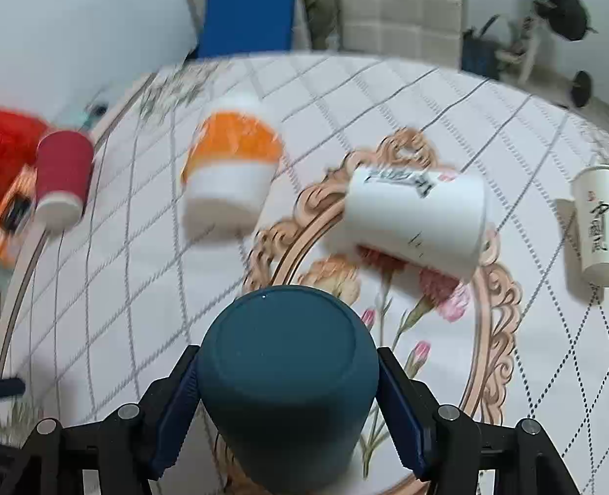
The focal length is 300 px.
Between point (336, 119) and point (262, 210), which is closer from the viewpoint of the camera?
point (262, 210)

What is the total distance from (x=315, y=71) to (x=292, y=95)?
0.181ft

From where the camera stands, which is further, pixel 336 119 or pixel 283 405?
pixel 336 119

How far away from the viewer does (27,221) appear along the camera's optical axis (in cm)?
28.7

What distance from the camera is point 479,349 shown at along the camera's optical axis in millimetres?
171

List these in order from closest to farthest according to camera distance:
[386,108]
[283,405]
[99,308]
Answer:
[283,405]
[99,308]
[386,108]

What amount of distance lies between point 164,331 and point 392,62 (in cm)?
38.5

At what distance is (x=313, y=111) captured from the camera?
11.39 inches

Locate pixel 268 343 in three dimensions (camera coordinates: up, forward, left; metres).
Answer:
(-0.031, 0.094, 0.011)

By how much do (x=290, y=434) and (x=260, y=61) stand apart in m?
0.424

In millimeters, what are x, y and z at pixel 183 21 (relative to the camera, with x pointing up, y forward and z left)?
(806, 781, 401)

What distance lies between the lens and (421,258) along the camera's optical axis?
0.175 m

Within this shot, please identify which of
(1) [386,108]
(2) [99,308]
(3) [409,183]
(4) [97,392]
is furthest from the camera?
(1) [386,108]

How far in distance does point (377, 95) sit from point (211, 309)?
26.6 cm

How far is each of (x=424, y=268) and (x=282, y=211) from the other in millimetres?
116

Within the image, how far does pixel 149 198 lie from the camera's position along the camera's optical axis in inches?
10.68

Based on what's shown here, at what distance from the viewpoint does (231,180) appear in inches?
7.52

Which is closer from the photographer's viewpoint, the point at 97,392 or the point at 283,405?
the point at 283,405

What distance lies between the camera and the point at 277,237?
229 mm

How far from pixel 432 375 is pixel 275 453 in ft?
0.413

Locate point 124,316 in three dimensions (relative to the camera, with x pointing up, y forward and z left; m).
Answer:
(-0.056, 0.218, 0.151)

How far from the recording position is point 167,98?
35.6 cm

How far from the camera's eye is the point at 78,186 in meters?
0.276
